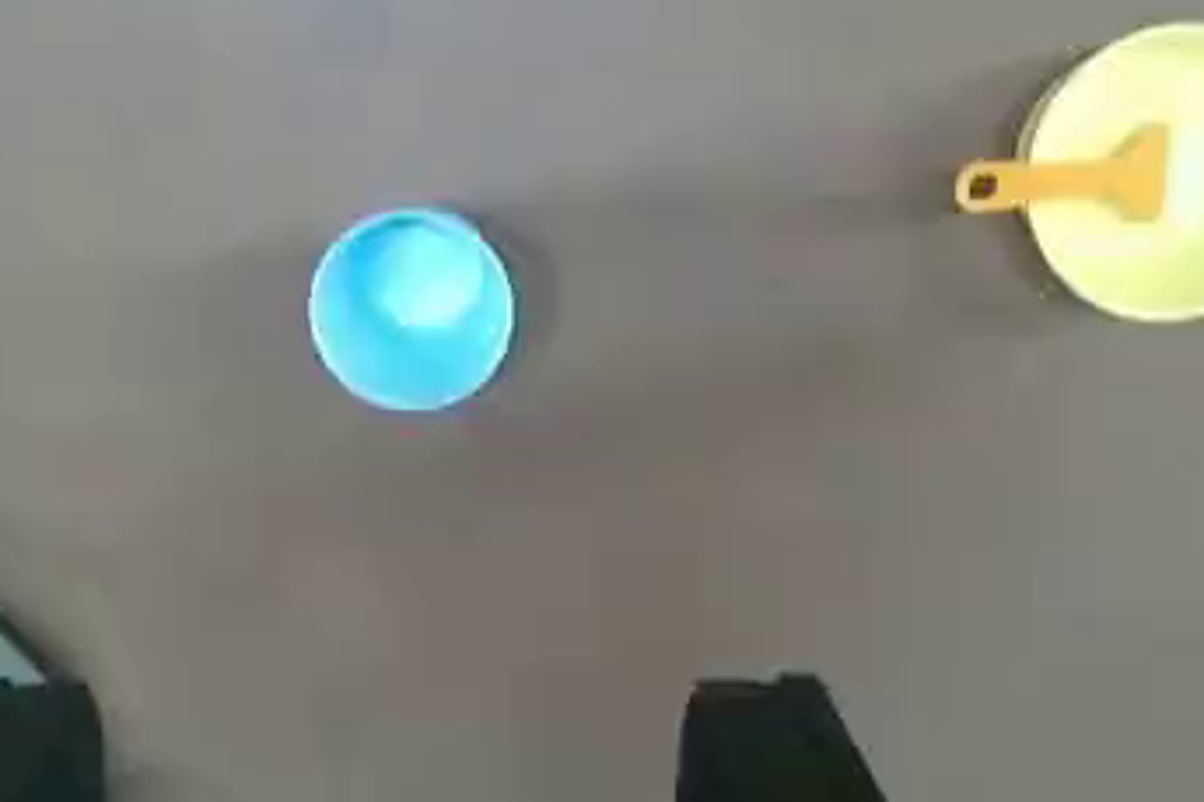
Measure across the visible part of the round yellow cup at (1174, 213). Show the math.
Actual size: about 11.8 cm
Edges: (1174, 26), (1174, 320)
Size in the image = 320 - 26 = 294 px
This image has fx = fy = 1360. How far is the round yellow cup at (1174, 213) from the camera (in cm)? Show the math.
Depth = focal length * actual size / size in the image = 1360 * 11.8 / 294 = 54.6 cm
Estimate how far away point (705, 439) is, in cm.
60.6
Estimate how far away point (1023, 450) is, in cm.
60.6
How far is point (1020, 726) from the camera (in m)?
0.635
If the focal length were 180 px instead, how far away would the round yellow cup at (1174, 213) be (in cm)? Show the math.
Depth = focal length * actual size / size in the image = 180 * 11.8 / 294 = 7.2 cm
